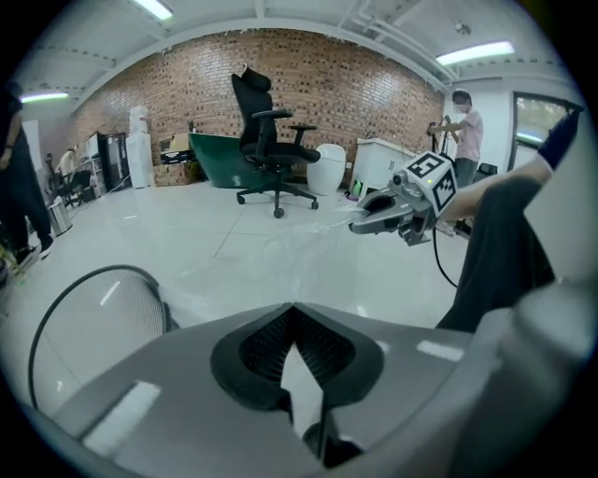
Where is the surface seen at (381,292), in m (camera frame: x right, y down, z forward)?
(0.317, 0.201, 0.441)

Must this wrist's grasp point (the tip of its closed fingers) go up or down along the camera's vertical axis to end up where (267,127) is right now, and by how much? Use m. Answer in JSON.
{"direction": "up", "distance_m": 0.678}

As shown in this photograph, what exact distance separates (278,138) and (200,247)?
1.842 meters

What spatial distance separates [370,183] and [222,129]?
2.169 metres

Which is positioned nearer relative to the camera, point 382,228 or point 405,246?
point 382,228

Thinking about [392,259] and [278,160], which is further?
[278,160]

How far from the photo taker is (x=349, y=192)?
5.427ft

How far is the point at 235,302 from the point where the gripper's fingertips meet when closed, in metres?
0.346

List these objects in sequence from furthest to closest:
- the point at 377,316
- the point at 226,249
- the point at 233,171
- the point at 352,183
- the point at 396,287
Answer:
the point at 352,183 → the point at 233,171 → the point at 226,249 → the point at 396,287 → the point at 377,316

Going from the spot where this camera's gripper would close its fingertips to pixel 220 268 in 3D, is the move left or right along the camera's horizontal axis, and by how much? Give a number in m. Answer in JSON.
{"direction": "left", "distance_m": 0.282}

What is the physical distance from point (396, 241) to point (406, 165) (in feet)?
2.545

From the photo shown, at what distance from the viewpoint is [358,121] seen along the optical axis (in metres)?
1.607

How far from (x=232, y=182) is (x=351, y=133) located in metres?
1.812

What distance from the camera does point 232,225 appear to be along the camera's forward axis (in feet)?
2.502

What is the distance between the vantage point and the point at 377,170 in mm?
1582

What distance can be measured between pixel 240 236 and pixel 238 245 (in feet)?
0.242

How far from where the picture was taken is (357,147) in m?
1.814

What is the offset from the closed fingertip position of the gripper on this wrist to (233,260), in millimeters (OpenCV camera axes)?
(-248, 40, 417)

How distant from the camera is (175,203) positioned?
997 mm

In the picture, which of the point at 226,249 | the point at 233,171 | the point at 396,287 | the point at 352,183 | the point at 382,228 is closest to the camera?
the point at 382,228

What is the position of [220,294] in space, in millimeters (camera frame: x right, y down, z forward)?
(-225, 177, 388)

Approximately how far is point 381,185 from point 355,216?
6.383ft

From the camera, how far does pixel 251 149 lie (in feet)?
2.650

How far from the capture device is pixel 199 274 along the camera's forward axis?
43.8 cm

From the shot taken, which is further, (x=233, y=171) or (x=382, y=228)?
(x=233, y=171)

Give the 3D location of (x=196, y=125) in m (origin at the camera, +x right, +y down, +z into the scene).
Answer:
(-1.401, -1.616, 1.460)

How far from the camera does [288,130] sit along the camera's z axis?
65.47 inches
